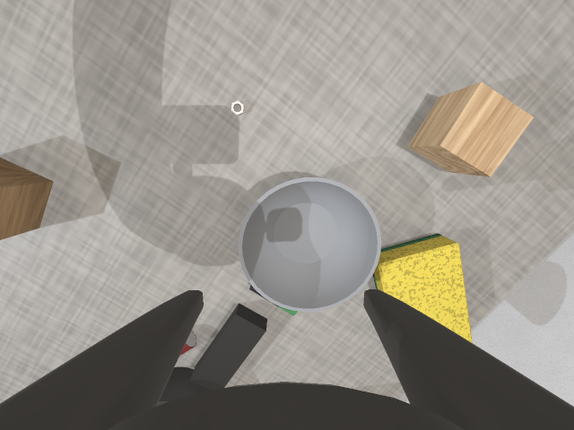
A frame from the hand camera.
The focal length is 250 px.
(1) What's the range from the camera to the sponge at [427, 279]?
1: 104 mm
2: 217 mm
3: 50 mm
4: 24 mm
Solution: 2
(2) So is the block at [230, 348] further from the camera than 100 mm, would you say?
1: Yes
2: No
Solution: 1
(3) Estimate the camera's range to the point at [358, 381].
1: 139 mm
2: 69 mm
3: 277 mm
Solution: 3
